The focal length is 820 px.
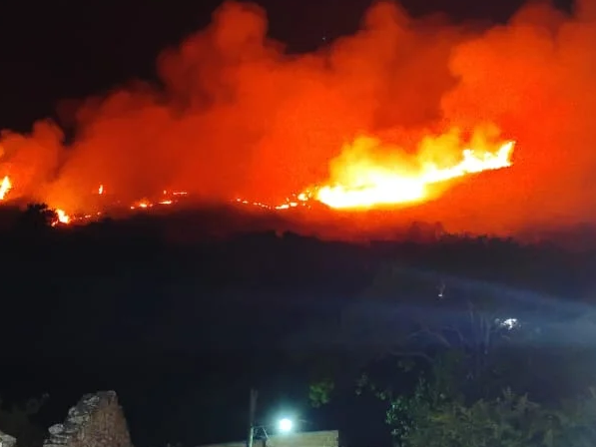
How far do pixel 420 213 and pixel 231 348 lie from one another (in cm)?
1467

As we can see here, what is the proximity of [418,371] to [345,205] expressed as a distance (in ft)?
72.3

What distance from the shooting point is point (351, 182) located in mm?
40008

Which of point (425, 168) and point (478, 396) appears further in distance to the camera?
point (425, 168)

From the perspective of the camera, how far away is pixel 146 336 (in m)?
26.9

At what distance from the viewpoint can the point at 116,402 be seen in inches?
582

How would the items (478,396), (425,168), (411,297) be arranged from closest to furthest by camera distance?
(478,396) < (411,297) < (425,168)

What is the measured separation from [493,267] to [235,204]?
22325 millimetres

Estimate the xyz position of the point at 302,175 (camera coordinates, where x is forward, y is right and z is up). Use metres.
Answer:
(41.69, 0.27, 2.43)

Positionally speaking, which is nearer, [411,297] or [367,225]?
[411,297]

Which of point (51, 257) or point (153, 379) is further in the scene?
point (51, 257)

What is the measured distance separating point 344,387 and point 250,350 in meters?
5.24

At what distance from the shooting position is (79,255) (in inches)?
1298

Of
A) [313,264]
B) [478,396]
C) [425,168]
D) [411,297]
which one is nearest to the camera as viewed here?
[478,396]

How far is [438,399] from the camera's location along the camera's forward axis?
1300 cm

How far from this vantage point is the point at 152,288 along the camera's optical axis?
31.0 meters

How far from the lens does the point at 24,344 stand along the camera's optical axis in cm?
2574

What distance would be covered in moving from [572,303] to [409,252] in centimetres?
868

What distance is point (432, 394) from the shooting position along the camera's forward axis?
1324 centimetres

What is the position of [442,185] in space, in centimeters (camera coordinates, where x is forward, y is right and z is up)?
(3759, 663, 175)

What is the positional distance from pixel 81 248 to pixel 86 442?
2123cm

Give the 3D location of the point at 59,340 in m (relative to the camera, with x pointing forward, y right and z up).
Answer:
(26.12, -7.51, -3.71)

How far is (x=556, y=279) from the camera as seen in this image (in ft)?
69.3
